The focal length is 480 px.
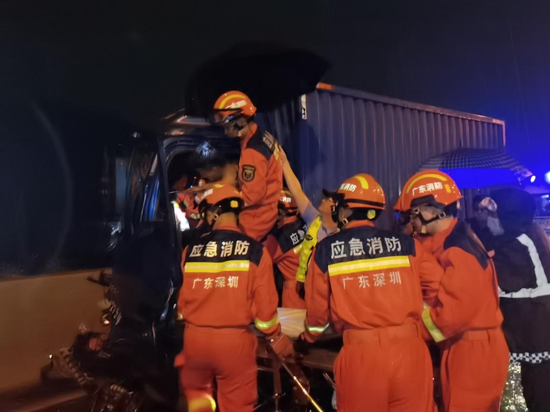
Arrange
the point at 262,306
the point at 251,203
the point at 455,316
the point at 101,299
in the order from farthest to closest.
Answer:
the point at 101,299 → the point at 251,203 → the point at 262,306 → the point at 455,316

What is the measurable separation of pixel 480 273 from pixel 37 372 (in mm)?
4539

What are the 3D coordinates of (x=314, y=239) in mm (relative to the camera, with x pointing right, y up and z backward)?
(321, -266, -3836)

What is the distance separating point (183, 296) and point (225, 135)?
1.65 metres

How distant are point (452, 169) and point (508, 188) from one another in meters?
3.44

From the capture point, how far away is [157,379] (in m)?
3.56

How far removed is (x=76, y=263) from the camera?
9111 mm

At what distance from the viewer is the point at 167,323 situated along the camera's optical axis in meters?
3.54

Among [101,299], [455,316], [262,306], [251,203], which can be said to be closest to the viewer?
[455,316]

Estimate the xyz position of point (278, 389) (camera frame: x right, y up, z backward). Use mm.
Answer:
(27, -1387, -3625)

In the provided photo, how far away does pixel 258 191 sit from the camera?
3773 mm

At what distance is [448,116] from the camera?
701cm

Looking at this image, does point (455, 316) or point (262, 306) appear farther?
point (262, 306)

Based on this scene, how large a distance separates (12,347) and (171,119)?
2779 millimetres

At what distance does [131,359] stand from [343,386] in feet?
5.98

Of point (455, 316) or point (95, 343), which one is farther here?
point (95, 343)

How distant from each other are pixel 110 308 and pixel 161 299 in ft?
2.58

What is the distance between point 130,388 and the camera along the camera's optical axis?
3737mm

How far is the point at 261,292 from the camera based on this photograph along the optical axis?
3055 millimetres

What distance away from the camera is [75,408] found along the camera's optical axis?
4.40 m

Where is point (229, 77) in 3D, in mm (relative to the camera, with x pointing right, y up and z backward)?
(-417, 1178, -4445)

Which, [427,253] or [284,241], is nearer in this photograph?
[427,253]

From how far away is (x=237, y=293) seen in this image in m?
3.00
